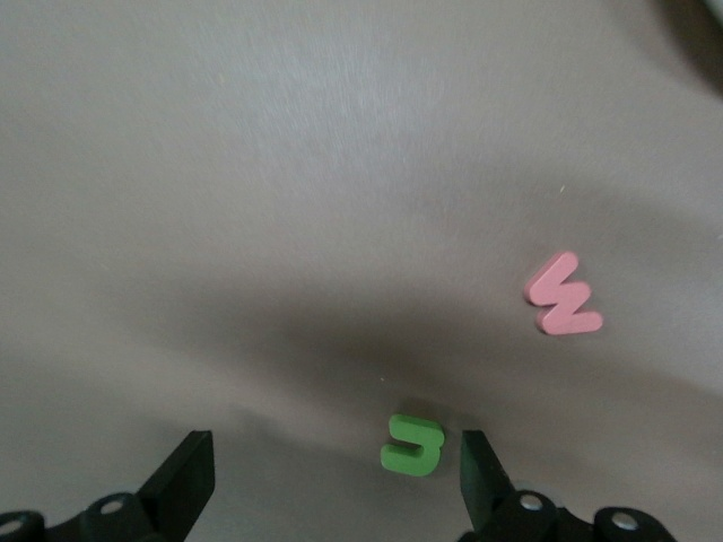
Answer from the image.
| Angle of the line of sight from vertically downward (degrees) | 7° |
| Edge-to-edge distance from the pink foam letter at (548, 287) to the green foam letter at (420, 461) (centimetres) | 5.9 cm |
